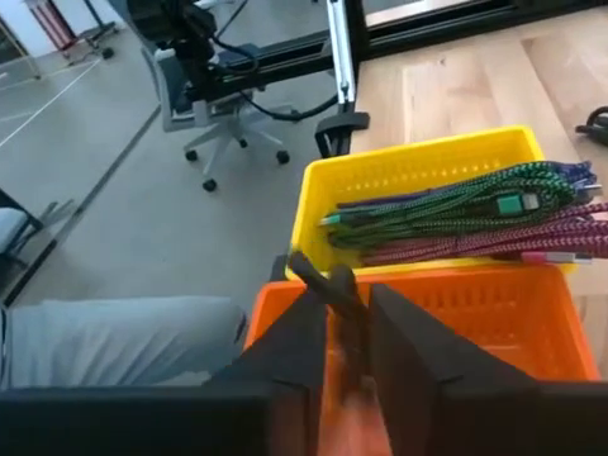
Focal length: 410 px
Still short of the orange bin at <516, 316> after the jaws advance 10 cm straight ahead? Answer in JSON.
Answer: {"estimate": false}
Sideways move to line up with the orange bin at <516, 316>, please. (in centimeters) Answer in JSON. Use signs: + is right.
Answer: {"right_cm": 9.2}
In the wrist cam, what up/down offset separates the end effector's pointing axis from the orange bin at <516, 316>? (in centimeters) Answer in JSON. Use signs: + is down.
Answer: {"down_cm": 5.5}
